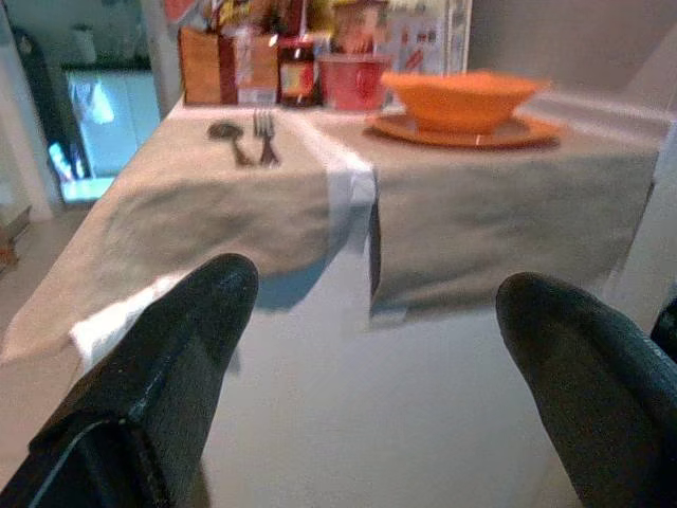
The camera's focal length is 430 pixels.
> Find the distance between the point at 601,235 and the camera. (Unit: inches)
About 20.2 inches
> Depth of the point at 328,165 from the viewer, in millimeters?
About 397 millimeters
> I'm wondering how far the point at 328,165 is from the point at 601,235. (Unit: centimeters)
About 35.1 centimeters
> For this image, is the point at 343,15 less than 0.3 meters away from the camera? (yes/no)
No
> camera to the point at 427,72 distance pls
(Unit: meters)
About 0.727 meters
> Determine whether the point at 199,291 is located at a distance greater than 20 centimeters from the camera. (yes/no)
No
